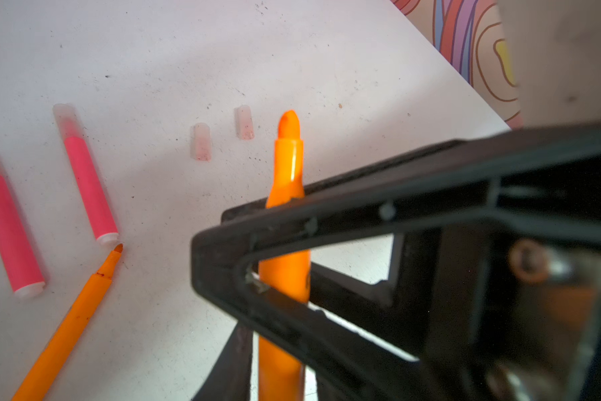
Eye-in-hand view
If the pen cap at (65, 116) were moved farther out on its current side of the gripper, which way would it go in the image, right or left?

Left

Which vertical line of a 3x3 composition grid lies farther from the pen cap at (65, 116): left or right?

Right

